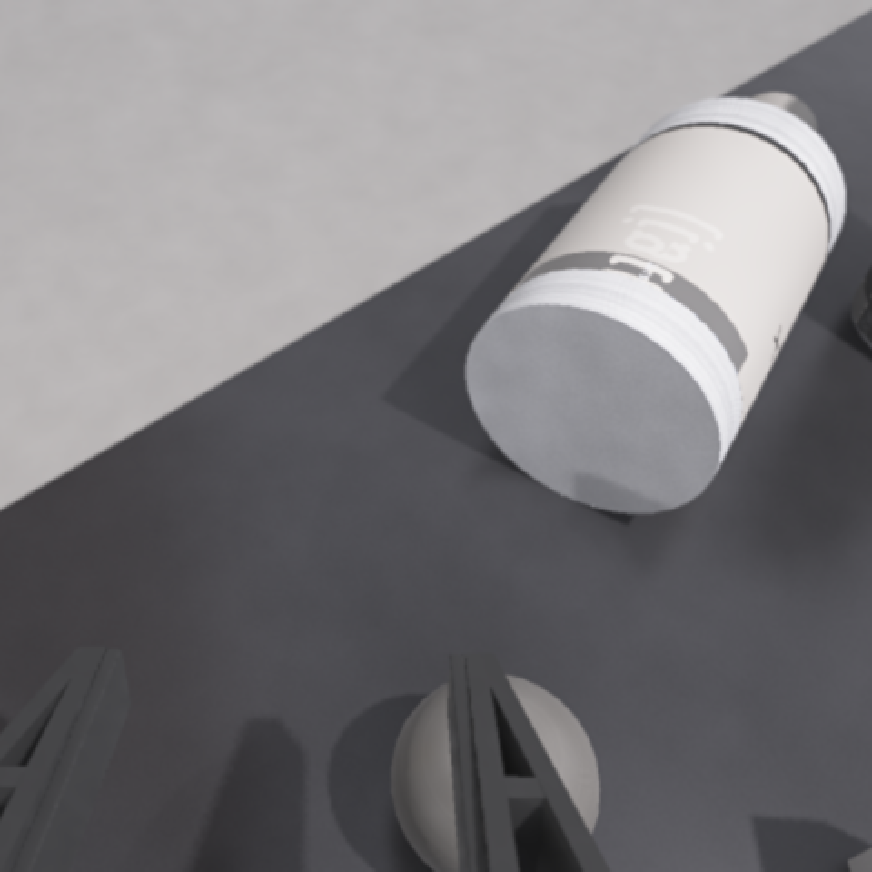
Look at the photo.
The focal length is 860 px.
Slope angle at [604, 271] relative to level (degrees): 14
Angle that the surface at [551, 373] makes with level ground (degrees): 90
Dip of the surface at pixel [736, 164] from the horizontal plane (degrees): 6
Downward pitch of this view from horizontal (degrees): 51
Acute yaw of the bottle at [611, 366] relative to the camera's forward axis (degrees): 27
